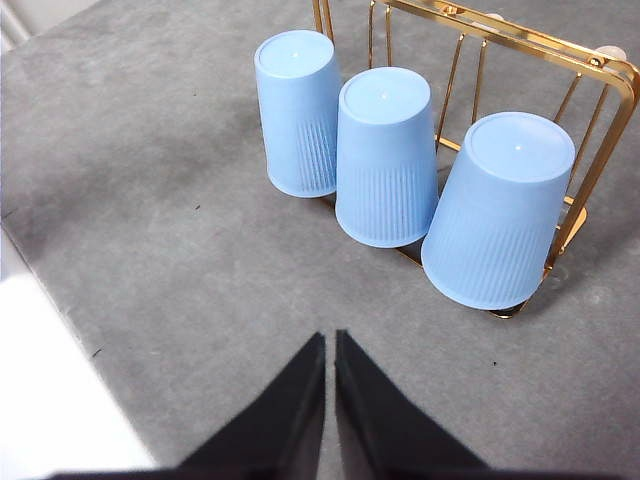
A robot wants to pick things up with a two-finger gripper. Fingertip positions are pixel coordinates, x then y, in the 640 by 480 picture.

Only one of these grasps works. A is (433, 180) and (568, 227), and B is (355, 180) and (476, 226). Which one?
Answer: A

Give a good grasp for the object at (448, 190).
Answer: [[428, 184], [581, 211]]

